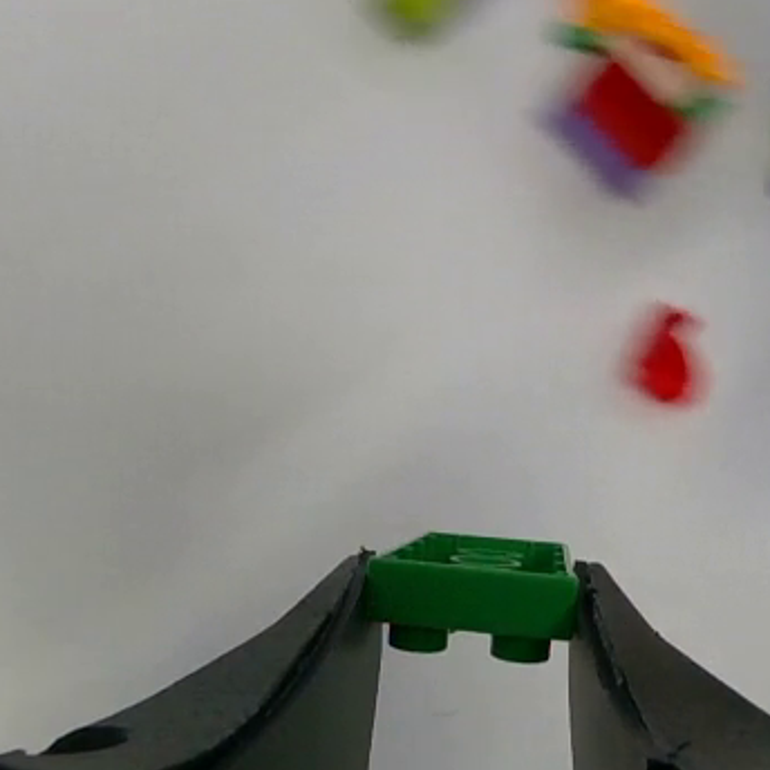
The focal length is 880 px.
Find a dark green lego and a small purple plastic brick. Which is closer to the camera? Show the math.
Dark green lego: at (446, 583), depth ≈ 13.1 cm
Small purple plastic brick: at (569, 124), depth ≈ 44.9 cm
Compare the depths: 13.1 < 44.9
Answer: dark green lego
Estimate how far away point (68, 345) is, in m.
0.326
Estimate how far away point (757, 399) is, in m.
0.473
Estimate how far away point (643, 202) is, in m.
0.461
